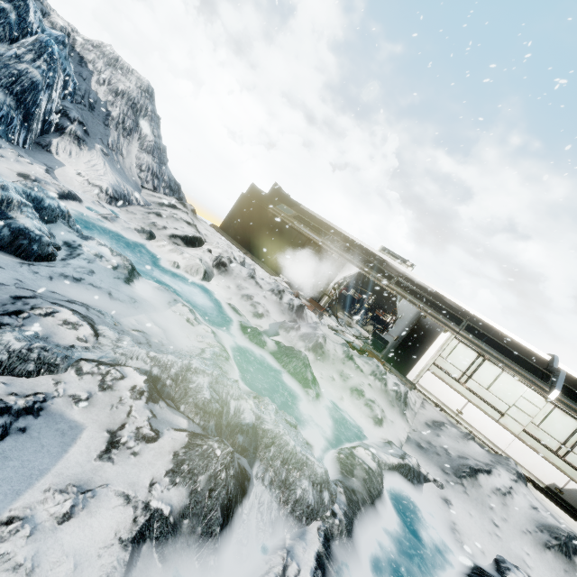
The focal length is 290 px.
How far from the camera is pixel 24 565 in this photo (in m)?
1.92

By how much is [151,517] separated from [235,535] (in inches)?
44.0

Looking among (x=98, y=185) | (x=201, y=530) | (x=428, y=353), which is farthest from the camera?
(x=428, y=353)

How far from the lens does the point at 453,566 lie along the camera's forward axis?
5.15m

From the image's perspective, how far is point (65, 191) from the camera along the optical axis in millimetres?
8641

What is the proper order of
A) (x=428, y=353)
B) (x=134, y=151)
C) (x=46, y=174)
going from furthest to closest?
(x=134, y=151) > (x=428, y=353) > (x=46, y=174)

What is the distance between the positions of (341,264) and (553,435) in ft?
33.7

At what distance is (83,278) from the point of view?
5.32m

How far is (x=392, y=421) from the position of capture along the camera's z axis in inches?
344

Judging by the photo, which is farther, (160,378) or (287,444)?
(287,444)

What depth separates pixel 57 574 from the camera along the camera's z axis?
1991mm

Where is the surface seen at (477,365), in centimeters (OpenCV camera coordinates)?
(760, 310, 1161)

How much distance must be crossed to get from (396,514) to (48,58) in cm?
1859

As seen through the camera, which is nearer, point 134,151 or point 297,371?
point 297,371

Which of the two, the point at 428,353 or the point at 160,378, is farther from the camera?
the point at 428,353

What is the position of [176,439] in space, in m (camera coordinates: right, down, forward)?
(-1.23, 1.65, 3.15)

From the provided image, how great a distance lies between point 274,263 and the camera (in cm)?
1652

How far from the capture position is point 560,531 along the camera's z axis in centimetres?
711

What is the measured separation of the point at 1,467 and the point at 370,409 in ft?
26.4

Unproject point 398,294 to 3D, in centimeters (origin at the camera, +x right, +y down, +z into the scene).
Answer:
(522, 28, 1374)

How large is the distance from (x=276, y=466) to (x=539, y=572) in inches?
276

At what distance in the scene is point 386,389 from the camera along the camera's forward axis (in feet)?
32.0

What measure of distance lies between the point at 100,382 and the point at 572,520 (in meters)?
14.8
